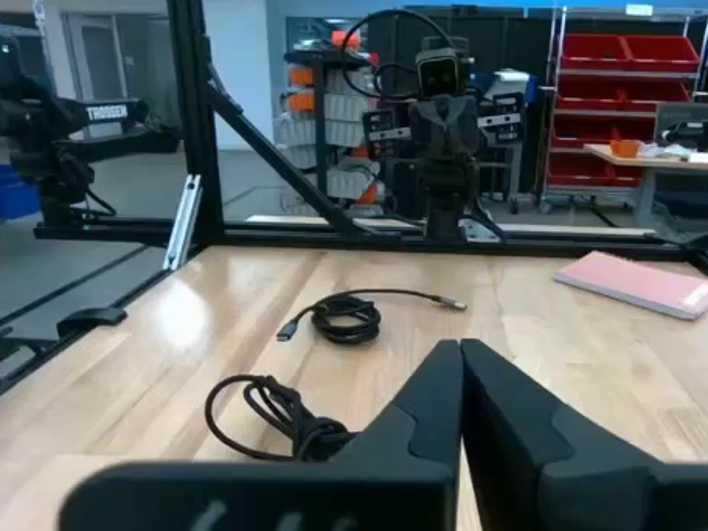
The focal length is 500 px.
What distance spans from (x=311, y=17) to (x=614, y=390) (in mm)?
4737

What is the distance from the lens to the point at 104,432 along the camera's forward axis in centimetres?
37.2

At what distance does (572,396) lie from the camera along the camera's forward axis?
1.268ft

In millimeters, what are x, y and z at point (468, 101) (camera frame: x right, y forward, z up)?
(124, 532, 176)

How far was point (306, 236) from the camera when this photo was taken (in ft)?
2.540

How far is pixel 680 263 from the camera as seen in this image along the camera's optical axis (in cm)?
66.4

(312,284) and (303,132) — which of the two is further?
(303,132)

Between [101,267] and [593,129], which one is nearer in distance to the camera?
[101,267]

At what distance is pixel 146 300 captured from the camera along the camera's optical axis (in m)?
0.594

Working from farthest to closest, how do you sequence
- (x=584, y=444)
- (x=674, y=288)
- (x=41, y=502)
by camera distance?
(x=674, y=288), (x=41, y=502), (x=584, y=444)

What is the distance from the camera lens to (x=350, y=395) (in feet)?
1.323

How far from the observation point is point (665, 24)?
12.480 feet

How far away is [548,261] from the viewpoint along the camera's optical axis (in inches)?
26.97

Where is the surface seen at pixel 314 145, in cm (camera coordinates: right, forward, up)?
(-21.5, 290.8, 68.3)

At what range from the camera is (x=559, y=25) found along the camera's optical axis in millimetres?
3974

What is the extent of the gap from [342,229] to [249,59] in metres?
4.522

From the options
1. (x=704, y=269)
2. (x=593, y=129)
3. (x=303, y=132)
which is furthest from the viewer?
(x=593, y=129)

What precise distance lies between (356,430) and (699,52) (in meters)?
4.671

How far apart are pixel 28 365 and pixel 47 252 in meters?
3.773

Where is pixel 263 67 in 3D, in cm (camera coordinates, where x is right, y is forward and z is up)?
(-82.3, 478.0, 183.0)

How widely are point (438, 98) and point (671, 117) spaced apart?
8.474ft

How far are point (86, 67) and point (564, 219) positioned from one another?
4626 mm

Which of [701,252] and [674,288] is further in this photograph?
[701,252]
